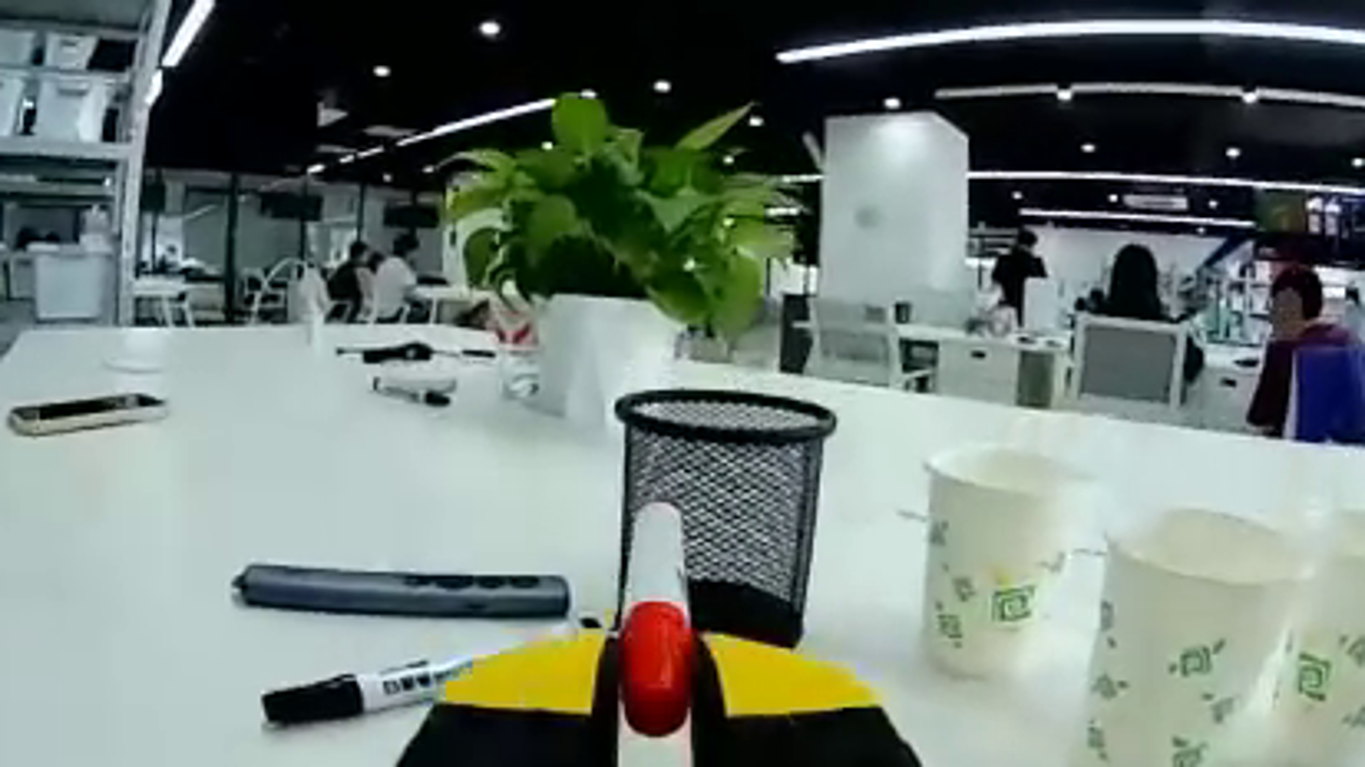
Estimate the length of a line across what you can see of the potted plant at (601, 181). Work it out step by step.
Physical size ≈ 26.1 cm
Edge pixels: (557, 100), (679, 327)
Size in the image = √((679 - 557)² + (327 - 100)²) = 258 px
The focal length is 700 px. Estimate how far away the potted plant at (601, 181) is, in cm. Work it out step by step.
Depth = focal length × physical size / size in the image = 700 × 26.1 / 258 = 70.8 cm
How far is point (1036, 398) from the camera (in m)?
2.862
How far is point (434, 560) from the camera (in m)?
0.335
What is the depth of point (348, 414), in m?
0.671
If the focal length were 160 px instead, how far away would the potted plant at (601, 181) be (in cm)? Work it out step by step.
Depth = focal length × physical size / size in the image = 160 × 26.1 / 258 = 16.2 cm
